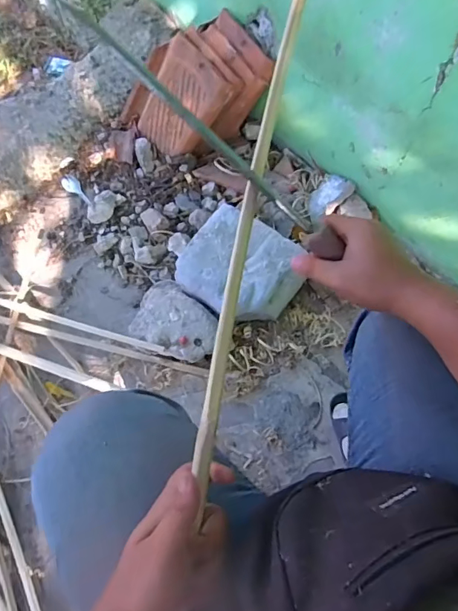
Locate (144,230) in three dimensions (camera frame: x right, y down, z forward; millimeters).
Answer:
(-187, -167, 998)

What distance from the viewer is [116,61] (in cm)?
110.0

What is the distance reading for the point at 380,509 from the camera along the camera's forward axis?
36.0 centimetres

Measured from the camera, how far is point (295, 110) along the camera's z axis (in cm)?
96.2

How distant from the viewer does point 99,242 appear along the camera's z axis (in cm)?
99.4

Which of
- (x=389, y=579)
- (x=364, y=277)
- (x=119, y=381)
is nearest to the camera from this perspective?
(x=389, y=579)

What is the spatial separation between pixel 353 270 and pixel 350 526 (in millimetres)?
211

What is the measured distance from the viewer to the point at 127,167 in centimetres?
107.1

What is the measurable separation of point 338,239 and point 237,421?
0.501 meters

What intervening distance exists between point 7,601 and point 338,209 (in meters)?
0.899

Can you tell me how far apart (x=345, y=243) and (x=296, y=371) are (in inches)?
18.86

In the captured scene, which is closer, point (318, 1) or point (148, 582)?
point (148, 582)

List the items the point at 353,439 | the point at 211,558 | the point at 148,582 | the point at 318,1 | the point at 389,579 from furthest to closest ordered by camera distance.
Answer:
the point at 318,1 > the point at 353,439 > the point at 211,558 > the point at 148,582 > the point at 389,579

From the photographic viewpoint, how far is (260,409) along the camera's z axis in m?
0.862

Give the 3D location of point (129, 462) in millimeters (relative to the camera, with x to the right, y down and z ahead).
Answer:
(-94, 146, 439)

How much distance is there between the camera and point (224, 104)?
0.936 meters

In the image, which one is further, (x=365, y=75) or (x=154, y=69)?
(x=154, y=69)

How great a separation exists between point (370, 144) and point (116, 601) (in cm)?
79.5

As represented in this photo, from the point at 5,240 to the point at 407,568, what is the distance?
38.92 inches

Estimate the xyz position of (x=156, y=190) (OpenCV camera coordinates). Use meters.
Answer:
(-0.165, -0.265, 1.031)

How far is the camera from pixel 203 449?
15.27 inches

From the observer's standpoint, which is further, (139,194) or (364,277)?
(139,194)

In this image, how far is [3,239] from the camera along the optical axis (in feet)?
3.311
